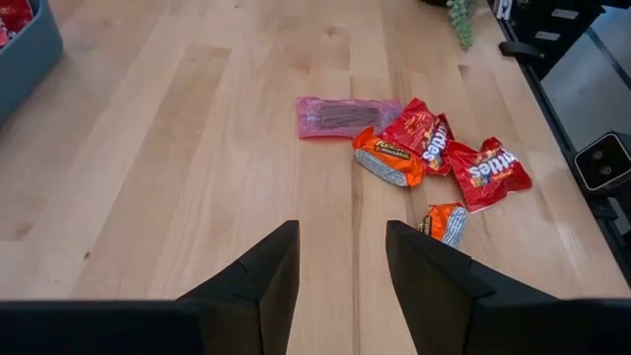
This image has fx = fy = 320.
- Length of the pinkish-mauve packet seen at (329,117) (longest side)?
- The real-world length of the pinkish-mauve packet seen at (329,117) comes to approximately 0.104 m.
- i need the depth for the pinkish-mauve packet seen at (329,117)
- The distance between the camera and the pinkish-mauve packet seen at (329,117) comes out to 0.324 m.
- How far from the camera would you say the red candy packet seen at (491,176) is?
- Looking through the camera, the red candy packet seen at (491,176) is about 0.288 m away.
